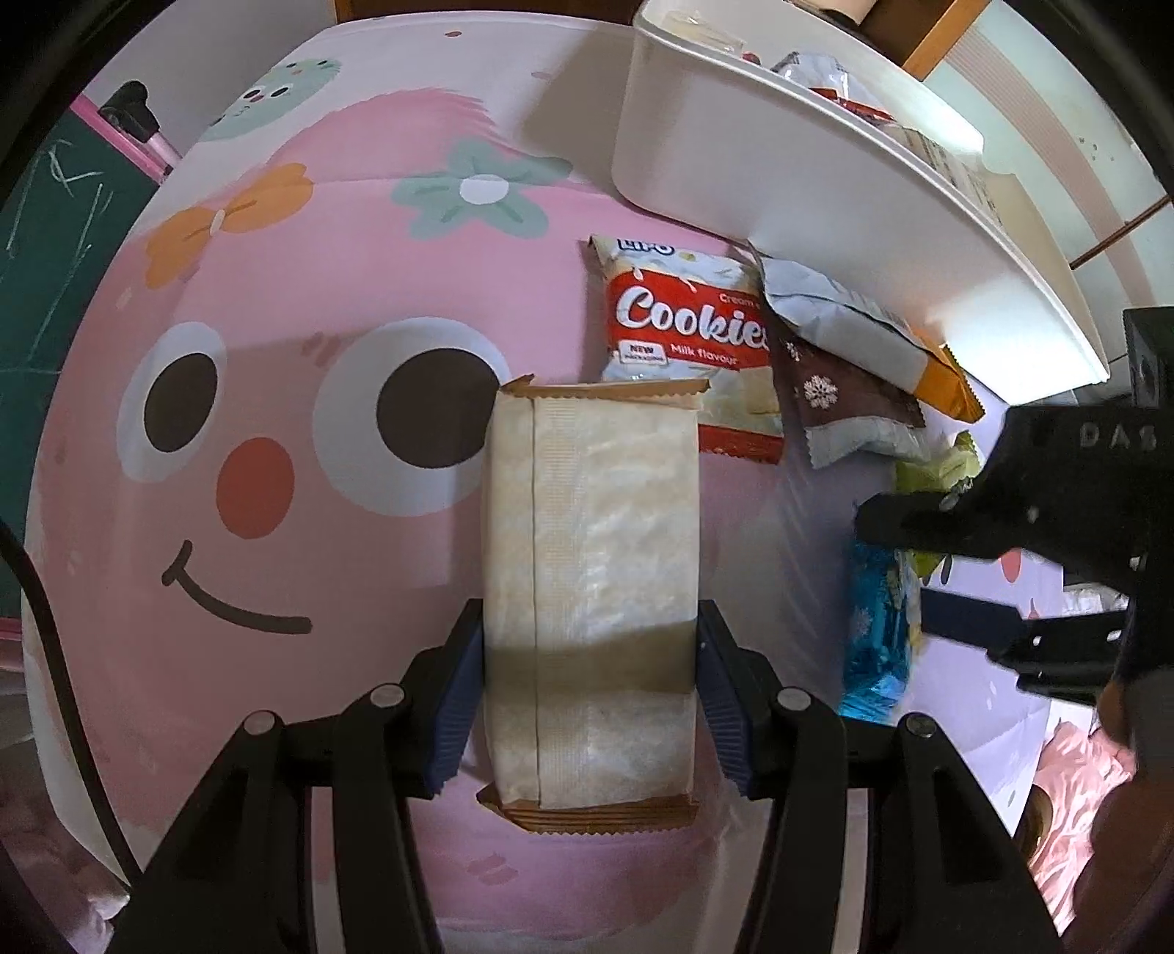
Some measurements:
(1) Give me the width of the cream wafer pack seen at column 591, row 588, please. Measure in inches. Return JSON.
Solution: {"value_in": 2.1}
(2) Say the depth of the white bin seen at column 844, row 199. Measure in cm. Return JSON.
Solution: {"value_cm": 12.0}
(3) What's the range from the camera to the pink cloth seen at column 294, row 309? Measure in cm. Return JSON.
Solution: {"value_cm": 13.4}
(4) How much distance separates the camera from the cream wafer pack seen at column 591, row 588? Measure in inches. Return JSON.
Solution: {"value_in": 4.2}
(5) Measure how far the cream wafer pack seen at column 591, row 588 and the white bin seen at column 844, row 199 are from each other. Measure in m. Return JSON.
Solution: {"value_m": 0.164}
